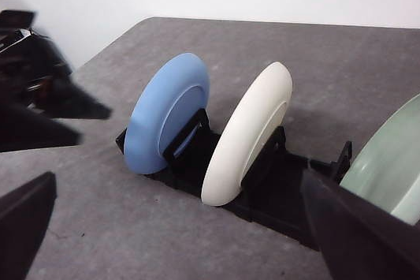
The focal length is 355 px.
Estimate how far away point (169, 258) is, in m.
0.46
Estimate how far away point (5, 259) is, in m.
0.09
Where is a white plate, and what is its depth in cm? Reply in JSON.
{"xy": [251, 130], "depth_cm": 36.6}
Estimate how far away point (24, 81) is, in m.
0.35
